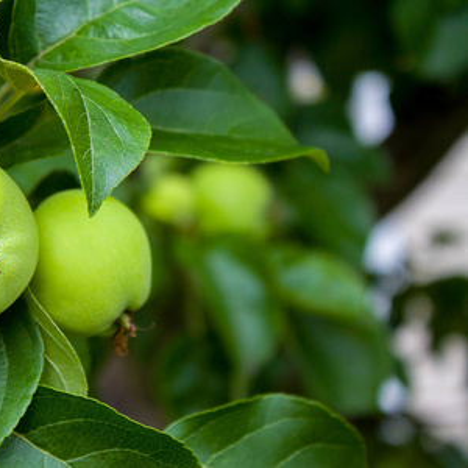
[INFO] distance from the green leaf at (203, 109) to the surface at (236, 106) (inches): 0.5
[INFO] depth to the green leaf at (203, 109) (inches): 16.4
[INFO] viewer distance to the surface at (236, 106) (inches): 16.5
